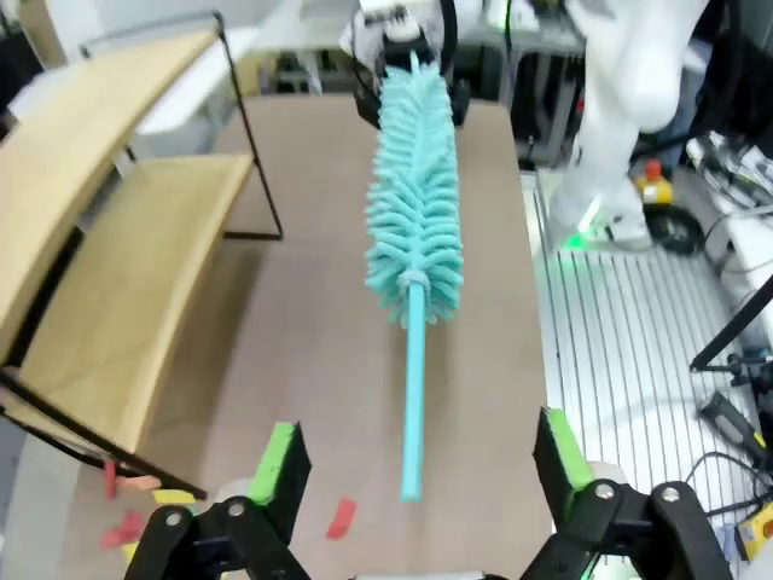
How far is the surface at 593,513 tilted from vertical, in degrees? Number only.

57

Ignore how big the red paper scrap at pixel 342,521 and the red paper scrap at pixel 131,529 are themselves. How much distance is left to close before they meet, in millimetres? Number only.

227

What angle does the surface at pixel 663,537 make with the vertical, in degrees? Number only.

3

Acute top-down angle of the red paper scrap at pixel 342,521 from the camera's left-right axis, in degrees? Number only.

71

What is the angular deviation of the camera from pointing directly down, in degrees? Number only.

35

